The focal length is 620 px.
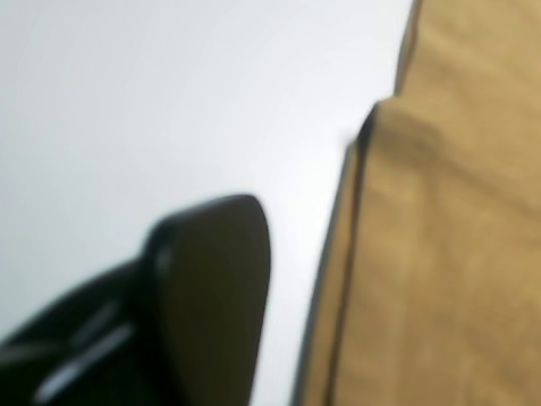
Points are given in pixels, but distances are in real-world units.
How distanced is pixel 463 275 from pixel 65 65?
0.13m

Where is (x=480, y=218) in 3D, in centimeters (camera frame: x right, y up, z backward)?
(6.8, -0.4, -19.7)

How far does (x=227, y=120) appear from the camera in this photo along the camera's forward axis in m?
0.20

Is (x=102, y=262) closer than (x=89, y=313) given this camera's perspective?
No

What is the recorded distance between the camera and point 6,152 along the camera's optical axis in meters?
0.19

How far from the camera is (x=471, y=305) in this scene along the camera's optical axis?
183 mm

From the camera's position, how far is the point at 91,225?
0.609 ft

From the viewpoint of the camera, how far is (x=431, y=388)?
169 millimetres

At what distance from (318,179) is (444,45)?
76mm

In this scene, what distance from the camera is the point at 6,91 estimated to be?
20.1 cm

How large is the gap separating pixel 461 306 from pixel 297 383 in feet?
0.18

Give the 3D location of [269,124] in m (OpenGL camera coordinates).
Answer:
(0.001, 0.024, -0.206)

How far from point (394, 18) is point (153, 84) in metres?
0.09

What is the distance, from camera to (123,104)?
203 millimetres

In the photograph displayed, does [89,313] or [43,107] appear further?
[43,107]

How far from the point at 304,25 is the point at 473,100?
2.50 inches

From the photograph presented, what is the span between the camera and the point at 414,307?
17.9cm

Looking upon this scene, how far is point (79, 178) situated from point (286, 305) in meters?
0.07

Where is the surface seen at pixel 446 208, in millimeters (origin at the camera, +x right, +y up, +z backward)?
(56, -1, -195)

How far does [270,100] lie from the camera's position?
210mm
